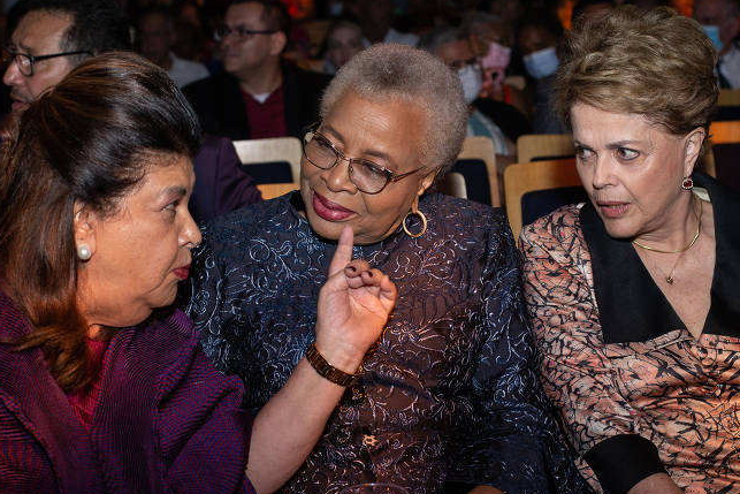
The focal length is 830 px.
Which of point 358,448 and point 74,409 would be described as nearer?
point 74,409

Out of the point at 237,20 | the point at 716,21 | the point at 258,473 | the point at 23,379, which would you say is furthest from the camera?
the point at 716,21

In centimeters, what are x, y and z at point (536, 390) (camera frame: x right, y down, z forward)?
(42, 36, 210)

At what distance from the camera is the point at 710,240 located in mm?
2176

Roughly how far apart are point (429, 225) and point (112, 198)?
92 centimetres

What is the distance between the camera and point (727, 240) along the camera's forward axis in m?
2.13

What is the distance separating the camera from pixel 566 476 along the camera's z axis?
2053 millimetres

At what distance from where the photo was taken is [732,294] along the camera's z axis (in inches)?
81.3

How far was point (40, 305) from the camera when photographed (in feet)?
4.77

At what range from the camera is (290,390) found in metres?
1.76

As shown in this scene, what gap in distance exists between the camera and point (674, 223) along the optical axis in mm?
2135

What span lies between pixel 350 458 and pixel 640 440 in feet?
2.18

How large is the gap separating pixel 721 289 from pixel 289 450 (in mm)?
1132

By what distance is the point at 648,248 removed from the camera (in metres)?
2.15

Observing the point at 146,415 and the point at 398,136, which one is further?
the point at 398,136

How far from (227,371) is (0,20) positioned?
24.9 feet

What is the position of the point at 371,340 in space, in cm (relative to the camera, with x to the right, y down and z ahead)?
(0, 20, 177)

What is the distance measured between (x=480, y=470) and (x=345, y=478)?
0.32 metres

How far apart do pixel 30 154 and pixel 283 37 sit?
3770mm

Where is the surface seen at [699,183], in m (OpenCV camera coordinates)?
(0.88, -0.17, 2.25)

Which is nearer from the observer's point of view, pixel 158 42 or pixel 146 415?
pixel 146 415

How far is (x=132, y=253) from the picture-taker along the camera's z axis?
59.9 inches

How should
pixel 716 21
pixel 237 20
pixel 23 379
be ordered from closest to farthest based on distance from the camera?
pixel 23 379 < pixel 237 20 < pixel 716 21
